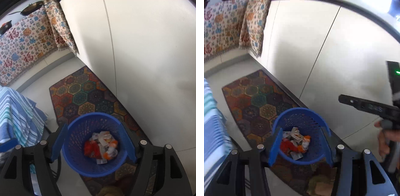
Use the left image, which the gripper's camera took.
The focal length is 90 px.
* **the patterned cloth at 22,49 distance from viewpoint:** 65.3 centimeters
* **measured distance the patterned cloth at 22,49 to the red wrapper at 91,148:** 111.8 centimeters
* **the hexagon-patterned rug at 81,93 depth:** 75.9 centimeters
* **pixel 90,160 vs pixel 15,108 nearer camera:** pixel 15,108
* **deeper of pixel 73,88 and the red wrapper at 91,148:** pixel 73,88
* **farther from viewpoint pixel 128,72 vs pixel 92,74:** pixel 92,74
